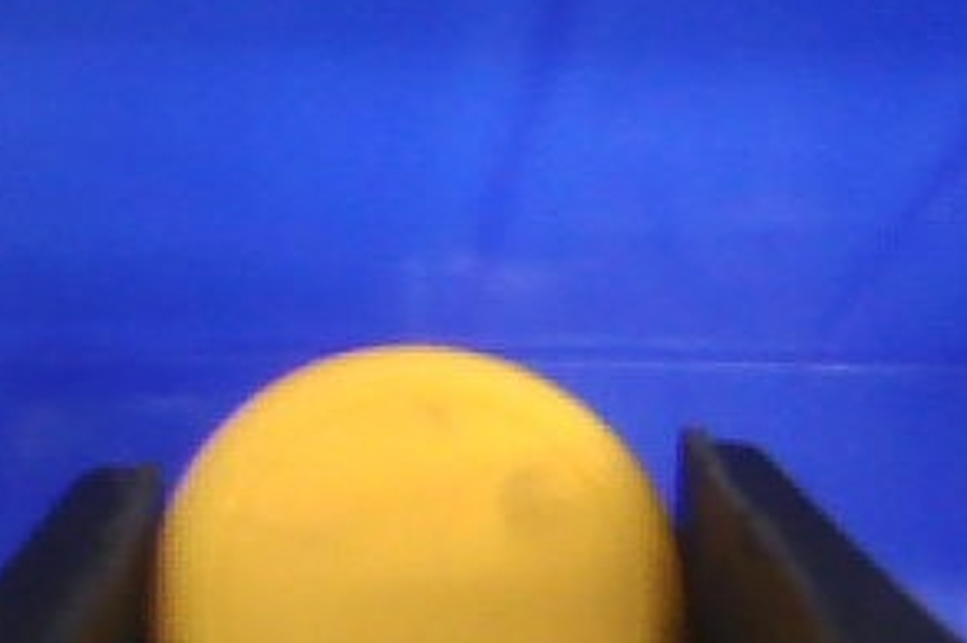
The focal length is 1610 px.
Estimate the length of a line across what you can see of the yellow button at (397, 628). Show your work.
True span ≈ 2.9 cm
Edge pixels: (156, 628), (681, 628)
Span in pixels = 681 - 156 = 525 px
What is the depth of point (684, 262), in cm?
24.3
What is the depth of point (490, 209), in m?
0.228
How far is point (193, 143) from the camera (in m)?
0.212
